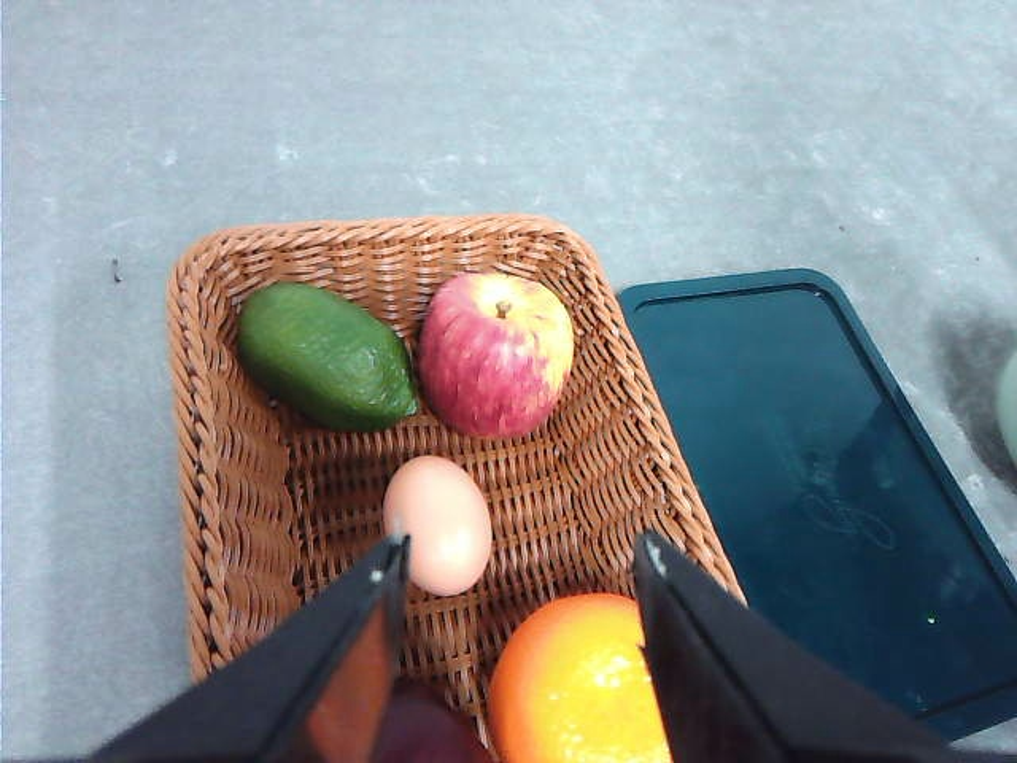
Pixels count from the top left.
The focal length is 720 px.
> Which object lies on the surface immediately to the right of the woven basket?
A dark, flat rectangular tray lies next to the woven basket.
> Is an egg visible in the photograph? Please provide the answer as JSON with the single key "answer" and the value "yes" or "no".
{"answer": "yes"}
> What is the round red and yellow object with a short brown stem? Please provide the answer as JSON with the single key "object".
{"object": "apple"}
> Would the apple at column 498, row 352 go between two walls 10 cm apart?
yes
